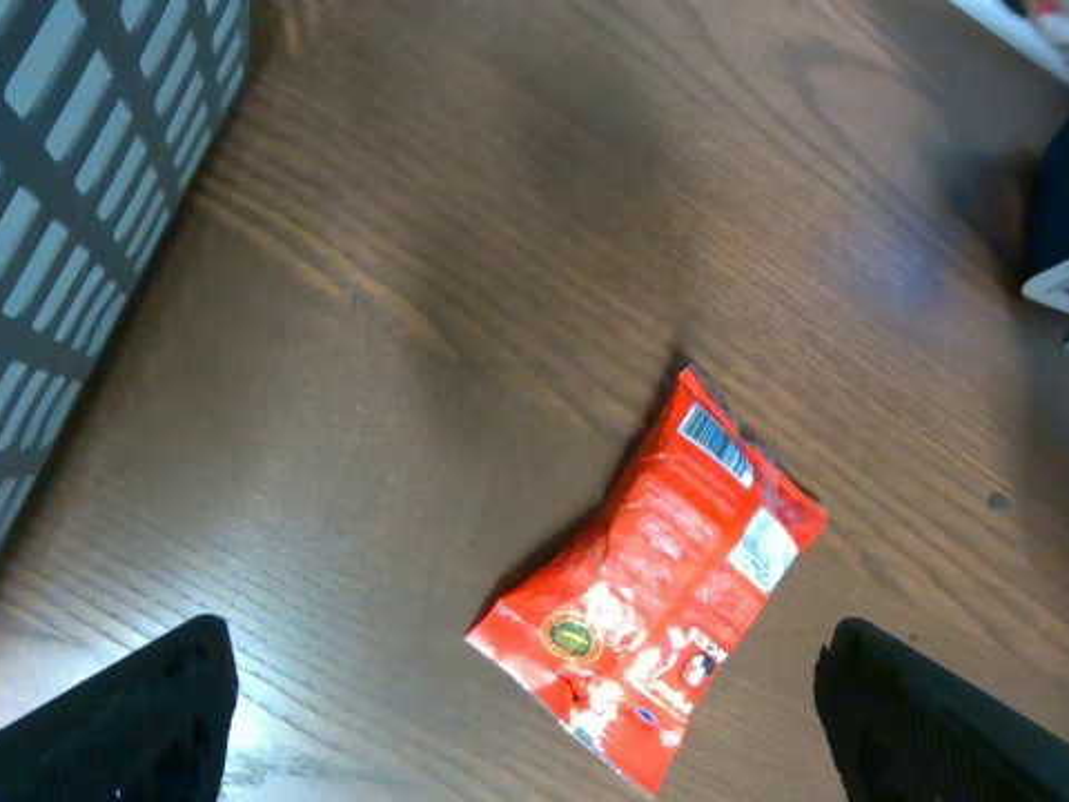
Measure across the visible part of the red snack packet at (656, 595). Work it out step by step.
True size: about 16.1 cm
Edges: (557, 717), (769, 458)
Size in pixels = sqrt((769 - 557)^2 + (717 - 458)^2) = 335 px
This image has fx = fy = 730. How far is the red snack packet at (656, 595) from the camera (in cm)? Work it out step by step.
Distance = focal length * true size / size in pixels = 730 * 16.1 / 335 = 35.1 cm
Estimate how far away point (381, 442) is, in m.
0.339
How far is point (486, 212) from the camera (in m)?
0.364
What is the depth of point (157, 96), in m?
0.210
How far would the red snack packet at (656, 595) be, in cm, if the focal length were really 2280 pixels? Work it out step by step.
Distance = focal length * true size / size in pixels = 2280 * 16.1 / 335 = 109.6 cm
